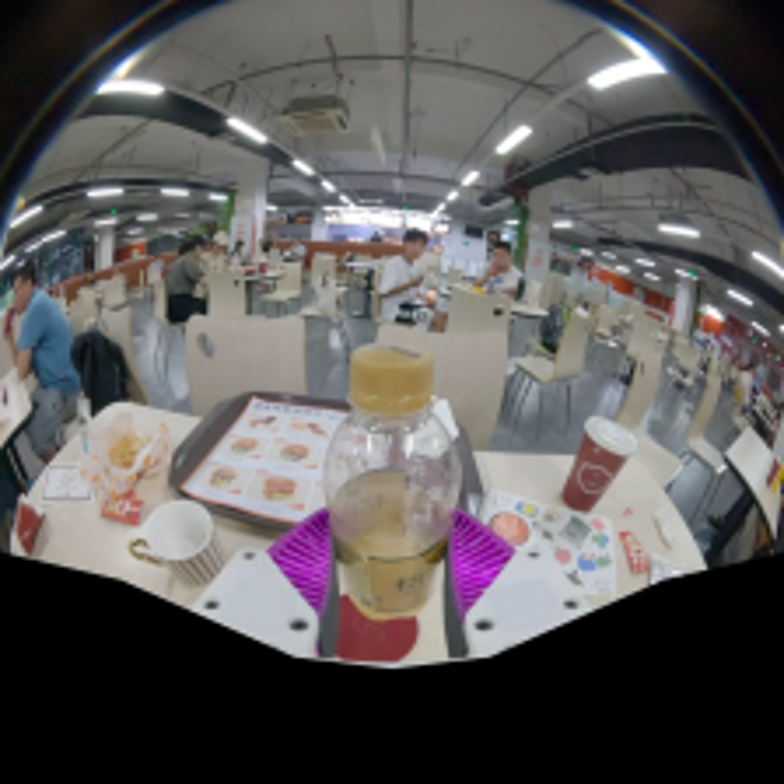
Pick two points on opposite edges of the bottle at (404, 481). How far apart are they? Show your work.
Real size ~ 4.5 cm
Edge pixels: (327, 481), (460, 481)
Apparent size = 460 - 327 = 133 px
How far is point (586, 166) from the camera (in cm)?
273.8
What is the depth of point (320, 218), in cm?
648.9
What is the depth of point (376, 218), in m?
6.527
